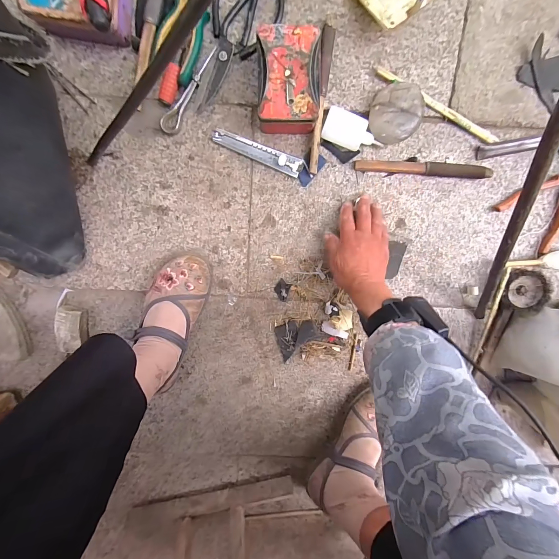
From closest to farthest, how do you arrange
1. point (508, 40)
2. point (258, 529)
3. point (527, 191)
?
point (527, 191) → point (508, 40) → point (258, 529)

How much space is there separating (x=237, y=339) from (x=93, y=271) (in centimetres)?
27.2

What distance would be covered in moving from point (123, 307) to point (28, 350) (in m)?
0.189

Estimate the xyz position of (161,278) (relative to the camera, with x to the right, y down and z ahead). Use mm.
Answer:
(-186, -2, 433)

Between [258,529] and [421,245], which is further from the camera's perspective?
[258,529]

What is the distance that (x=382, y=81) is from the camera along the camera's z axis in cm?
41.4

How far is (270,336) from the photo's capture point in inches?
19.16

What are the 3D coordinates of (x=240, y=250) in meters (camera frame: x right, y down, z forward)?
(-0.066, -0.049, 0.462)

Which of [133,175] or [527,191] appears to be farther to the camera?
[133,175]

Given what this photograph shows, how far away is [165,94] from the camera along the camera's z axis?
1.323 ft

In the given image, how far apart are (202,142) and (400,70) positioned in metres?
0.319

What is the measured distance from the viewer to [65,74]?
0.411 meters

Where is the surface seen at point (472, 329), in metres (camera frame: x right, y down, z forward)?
(0.342, 0.088, 0.488)

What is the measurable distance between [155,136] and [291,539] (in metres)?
0.770

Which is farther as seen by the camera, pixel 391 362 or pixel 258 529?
pixel 258 529

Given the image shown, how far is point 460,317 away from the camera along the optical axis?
484mm

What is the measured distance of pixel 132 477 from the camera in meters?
0.521

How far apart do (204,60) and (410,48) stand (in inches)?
12.06

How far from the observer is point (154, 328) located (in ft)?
1.372

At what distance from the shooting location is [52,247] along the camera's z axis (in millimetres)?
407

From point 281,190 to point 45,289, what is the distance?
1.457 ft

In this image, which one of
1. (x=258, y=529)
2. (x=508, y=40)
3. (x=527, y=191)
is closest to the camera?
(x=527, y=191)

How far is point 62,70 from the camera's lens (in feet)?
1.350
